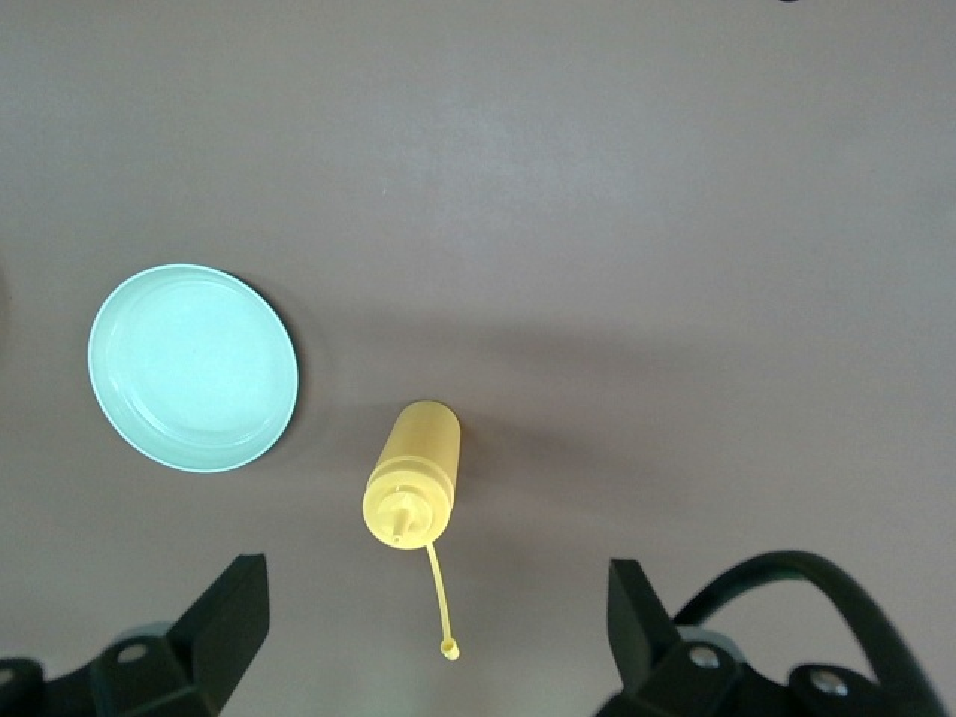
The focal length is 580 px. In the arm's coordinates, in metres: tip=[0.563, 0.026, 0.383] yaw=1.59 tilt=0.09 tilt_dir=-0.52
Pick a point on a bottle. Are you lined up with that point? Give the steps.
Bottle: pixel (414, 475)
Where the gripper would land: (484, 347)
Gap right in the image ≈ -0.046 m
Gap up in the image ≈ -0.069 m
Image right, in the arm's axes = (cos(yaw), sin(yaw)) = (cos(1.59), sin(1.59)) = (-0.019, 1.000)
Image up, in the arm's axes = (-sin(yaw), cos(yaw)) = (-1.000, -0.019)
Move = gap right × image right + gap up × image up = -0.046 × (-0.019, 1.000) + (-0.069) × (-1.000, -0.019) = (0.070, -0.045) m
Goal = tip + move = (0.563, 0.026) + (0.070, -0.045) = (0.633, -0.019) m
Length of the move = √(0.070² + (-0.045)²) = 0.083 m
Lined up (within 0.02 m)? 0.083 ≥ 0.02, so no
